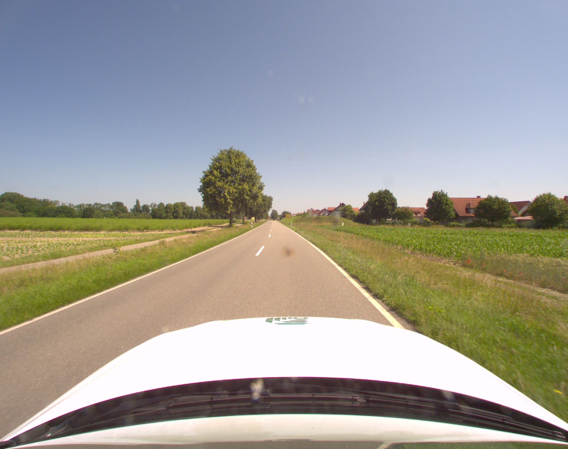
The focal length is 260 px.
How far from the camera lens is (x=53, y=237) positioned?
33562 mm

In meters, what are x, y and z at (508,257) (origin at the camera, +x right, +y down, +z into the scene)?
(9.04, 1.32, 10.63)

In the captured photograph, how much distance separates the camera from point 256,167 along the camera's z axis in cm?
3802

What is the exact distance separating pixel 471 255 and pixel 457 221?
8018cm

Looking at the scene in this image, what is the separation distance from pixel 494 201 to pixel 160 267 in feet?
266

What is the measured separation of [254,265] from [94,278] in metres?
4.43

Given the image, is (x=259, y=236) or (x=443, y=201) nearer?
(x=259, y=236)

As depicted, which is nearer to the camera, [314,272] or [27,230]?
[314,272]

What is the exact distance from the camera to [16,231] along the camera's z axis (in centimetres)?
4101

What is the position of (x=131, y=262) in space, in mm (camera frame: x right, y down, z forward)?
(-5318, 1289, 9135)

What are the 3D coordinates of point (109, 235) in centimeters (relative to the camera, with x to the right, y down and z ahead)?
(-2554, 155, 3829)

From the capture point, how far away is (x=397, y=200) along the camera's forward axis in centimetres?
7765

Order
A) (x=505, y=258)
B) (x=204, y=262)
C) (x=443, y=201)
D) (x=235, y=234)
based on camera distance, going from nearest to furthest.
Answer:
(x=204, y=262) → (x=505, y=258) → (x=235, y=234) → (x=443, y=201)

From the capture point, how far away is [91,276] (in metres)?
6.75

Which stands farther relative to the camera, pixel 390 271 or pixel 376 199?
pixel 376 199

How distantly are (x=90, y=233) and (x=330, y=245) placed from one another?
136 ft

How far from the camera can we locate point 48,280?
6666 mm

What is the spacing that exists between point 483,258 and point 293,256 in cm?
876

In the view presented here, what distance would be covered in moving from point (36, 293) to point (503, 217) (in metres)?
84.6

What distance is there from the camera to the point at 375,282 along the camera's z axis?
18.1 ft

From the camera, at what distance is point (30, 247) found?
21901mm

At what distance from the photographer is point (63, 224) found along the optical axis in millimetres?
42152

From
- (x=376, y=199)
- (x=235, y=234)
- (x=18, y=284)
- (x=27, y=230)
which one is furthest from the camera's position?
(x=376, y=199)
